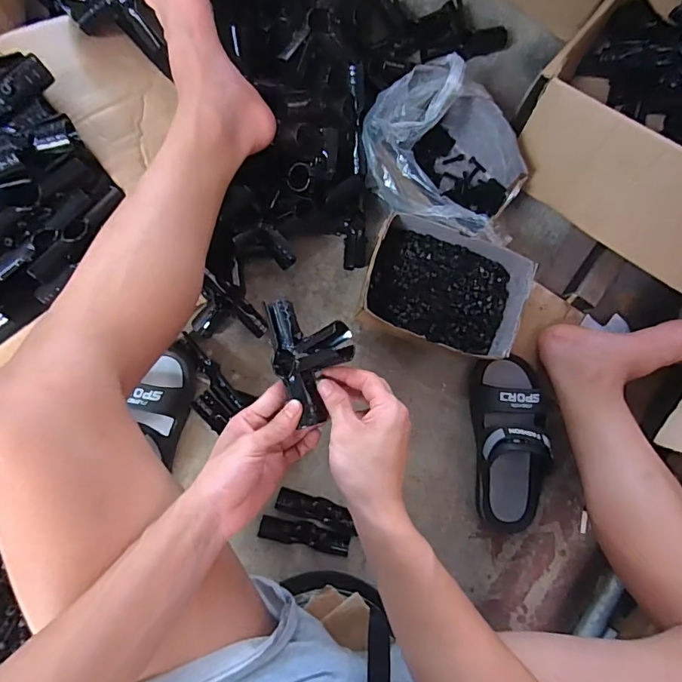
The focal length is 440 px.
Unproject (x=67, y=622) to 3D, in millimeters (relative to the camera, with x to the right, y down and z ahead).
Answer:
(-198, 204, 322)

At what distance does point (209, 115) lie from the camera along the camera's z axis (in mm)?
490

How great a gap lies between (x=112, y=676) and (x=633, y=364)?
64.0 centimetres

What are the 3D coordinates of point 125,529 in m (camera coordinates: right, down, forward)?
(-0.186, 0.162, 0.383)

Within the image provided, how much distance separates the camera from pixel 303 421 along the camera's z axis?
42.9 centimetres

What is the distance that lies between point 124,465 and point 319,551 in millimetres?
344

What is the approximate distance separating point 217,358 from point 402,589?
0.410 meters

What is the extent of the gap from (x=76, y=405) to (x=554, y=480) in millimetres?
637

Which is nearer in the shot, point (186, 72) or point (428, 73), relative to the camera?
point (186, 72)

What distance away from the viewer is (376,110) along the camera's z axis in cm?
55.8

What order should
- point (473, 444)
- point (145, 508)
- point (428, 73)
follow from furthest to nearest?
1. point (473, 444)
2. point (428, 73)
3. point (145, 508)

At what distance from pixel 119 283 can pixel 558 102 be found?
23.03 inches

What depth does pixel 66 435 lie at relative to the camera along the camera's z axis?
0.365 meters

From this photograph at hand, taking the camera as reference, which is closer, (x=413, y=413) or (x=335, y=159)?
(x=335, y=159)

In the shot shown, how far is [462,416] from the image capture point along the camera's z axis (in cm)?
66.1

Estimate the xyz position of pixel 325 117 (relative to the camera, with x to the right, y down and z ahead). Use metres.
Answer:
(-0.020, -0.287, 0.570)

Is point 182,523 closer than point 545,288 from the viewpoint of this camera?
Yes

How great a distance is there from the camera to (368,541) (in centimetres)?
35.7

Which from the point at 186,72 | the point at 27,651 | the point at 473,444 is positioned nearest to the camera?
the point at 27,651

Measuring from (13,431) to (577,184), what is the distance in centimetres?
71.7

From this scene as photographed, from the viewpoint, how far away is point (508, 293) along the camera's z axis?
63.8 centimetres

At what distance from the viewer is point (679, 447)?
544 millimetres

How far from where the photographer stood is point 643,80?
65.0 cm
